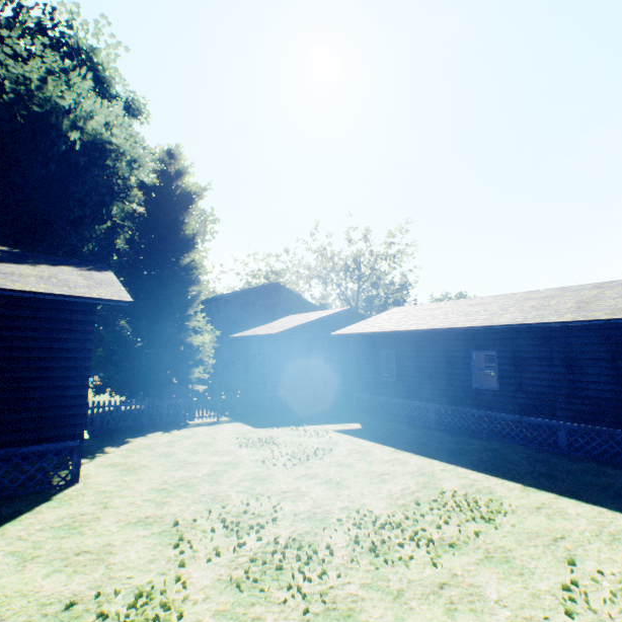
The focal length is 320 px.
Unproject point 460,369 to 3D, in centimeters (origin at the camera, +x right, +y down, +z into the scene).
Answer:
(659, 259, 1419)

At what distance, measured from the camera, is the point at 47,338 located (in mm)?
7834

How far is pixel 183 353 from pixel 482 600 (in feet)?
53.5

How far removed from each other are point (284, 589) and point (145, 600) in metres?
1.83

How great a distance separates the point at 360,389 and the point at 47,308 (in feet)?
48.8

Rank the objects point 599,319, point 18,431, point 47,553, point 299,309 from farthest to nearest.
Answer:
1. point 299,309
2. point 599,319
3. point 18,431
4. point 47,553

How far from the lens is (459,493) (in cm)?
772

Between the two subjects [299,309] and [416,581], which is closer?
[416,581]

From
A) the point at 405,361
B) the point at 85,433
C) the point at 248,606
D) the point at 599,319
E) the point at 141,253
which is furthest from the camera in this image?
the point at 141,253

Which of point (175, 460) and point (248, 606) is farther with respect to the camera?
point (175, 460)

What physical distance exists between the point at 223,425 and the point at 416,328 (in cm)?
980

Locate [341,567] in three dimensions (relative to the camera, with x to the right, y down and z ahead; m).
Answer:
(0.48, 3.98, 4.95)

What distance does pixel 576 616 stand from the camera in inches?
160

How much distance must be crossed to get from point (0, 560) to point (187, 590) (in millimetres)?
3176

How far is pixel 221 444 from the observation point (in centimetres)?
1164

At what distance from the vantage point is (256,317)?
1207 inches

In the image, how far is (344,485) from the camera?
8.10 meters

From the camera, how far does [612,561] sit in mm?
5189

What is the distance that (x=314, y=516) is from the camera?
654cm

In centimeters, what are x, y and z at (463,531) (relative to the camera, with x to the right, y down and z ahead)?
(289, 418, 605)

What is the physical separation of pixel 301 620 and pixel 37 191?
2516cm

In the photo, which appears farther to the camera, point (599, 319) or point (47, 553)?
point (599, 319)

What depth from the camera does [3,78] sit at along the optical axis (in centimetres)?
1715
